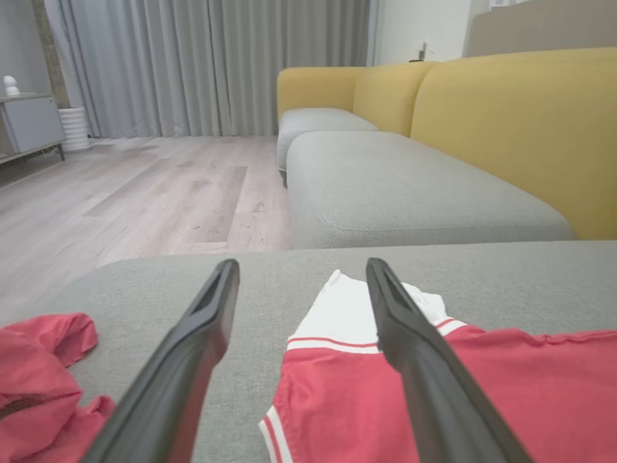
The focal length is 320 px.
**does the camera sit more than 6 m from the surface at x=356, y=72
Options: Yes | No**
No

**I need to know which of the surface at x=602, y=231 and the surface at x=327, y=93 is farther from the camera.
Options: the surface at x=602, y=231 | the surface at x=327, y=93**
the surface at x=327, y=93

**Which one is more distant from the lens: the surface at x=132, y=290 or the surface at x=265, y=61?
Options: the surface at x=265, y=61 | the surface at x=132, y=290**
the surface at x=265, y=61

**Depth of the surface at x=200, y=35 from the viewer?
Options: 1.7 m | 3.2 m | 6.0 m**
3.2 m

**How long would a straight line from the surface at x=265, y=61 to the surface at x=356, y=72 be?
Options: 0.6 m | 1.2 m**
1.2 m

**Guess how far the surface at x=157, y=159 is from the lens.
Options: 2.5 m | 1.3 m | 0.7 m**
2.5 m

